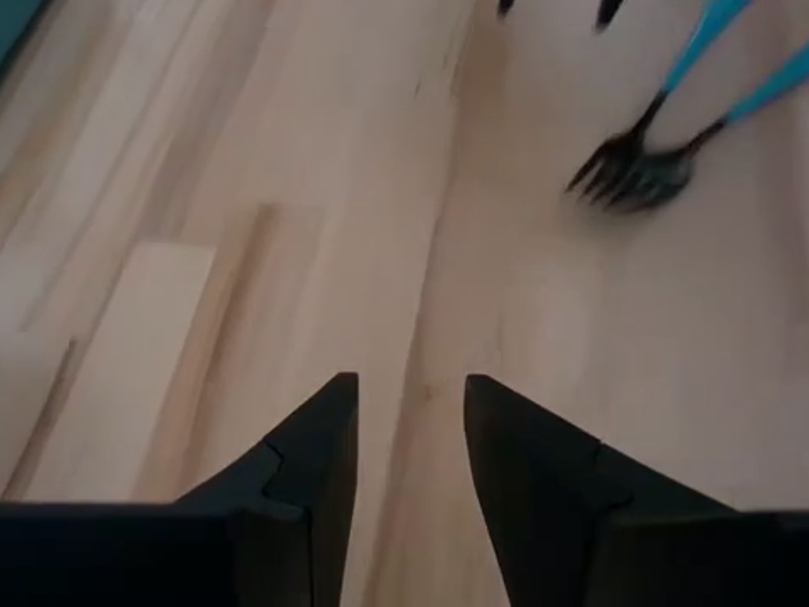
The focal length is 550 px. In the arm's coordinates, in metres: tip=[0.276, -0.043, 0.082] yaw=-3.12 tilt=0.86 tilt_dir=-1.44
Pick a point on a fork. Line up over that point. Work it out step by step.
Fork: pixel (641, 177)
Where the gripper would land: (433, 488)
Error right in the picture: about 0.091 m
Error up in the picture: about 0.115 m
Picture right, in the arm's axes = (cos(yaw), sin(yaw)) = (cos(-3.12), sin(-3.12)) = (-1.000, -0.022)
Picture up, in the arm's axes = (-sin(yaw), cos(yaw)) = (0.022, -1.000)
Move = error right * picture right + error up * picture up = 0.091 * (-1.000, -0.022) + 0.115 * (0.022, -1.000) = (-0.088, -0.117) m
Target = tip + move = (0.276, -0.043) + (-0.088, -0.117) = (0.188, -0.160) m
Distance to move = sqrt((-0.088)^2 + (-0.117)^2) = 0.146 m
Lined up already (within 0.02 m)? 0.146 >= 0.02, so no
